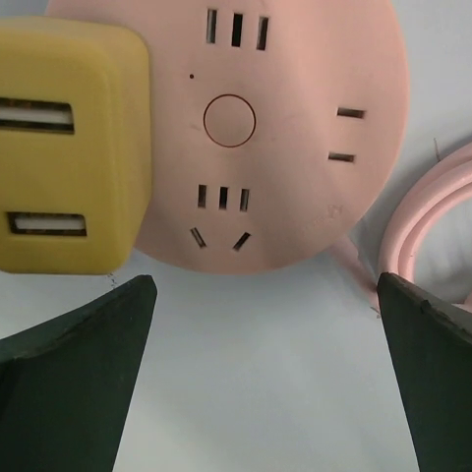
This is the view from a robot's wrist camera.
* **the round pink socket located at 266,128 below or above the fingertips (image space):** above
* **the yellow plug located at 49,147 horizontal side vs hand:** left
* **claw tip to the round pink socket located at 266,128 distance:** 6 cm
